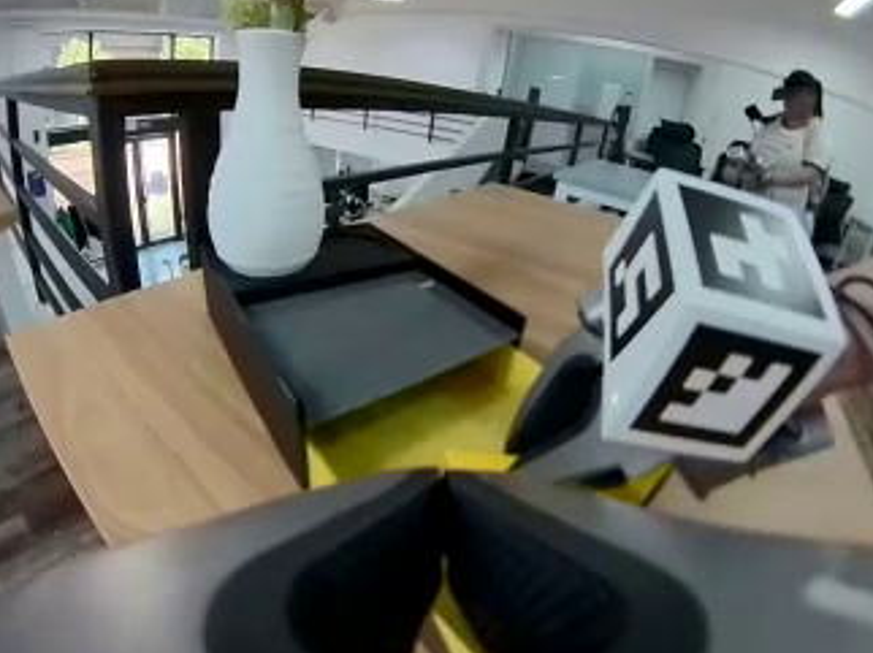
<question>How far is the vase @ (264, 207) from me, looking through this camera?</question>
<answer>About 315 mm.</answer>
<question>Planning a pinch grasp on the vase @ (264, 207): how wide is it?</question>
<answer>Just about 76 mm.</answer>
